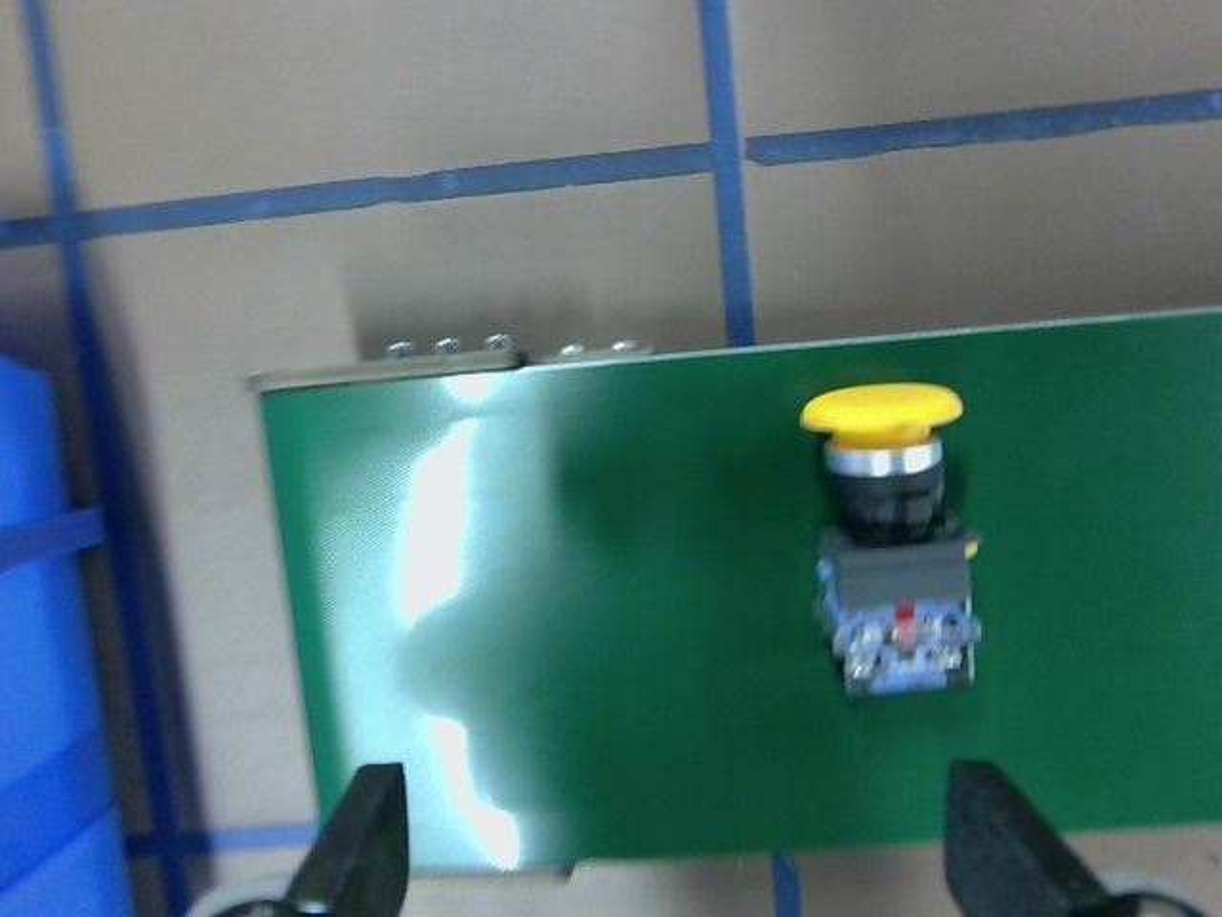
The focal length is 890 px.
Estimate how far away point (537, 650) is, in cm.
26.3
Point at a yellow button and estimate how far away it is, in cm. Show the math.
Position in the image: (898, 415)
Opposite edges: (800, 420), (961, 412)
Span in pixels = √((961 - 800)² + (420 - 412)²) = 161 px
Physical span ≈ 4.4 cm
Depth = focal length × physical span / span in pixels = 890 × 4.4 / 161 = 24.3 cm
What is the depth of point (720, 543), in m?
0.258
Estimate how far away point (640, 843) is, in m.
0.266
